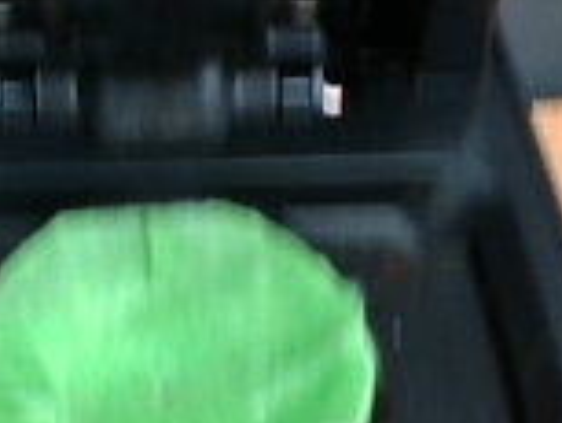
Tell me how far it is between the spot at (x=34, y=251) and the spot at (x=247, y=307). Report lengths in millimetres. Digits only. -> 30
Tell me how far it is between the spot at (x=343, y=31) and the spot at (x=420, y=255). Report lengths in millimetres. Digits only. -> 42
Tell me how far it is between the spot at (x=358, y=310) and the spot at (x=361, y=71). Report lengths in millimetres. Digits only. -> 47
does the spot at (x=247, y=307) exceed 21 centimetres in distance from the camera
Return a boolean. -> False
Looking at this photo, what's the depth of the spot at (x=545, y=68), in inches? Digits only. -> 23.5
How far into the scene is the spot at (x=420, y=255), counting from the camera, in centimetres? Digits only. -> 17.3
